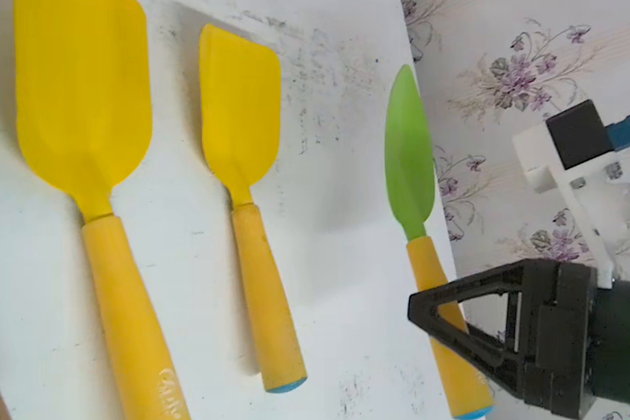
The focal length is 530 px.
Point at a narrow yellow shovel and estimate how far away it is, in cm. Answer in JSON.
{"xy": [241, 68], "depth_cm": 32.8}
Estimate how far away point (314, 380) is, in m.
0.36
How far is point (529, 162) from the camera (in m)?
0.29
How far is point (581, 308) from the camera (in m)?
0.25
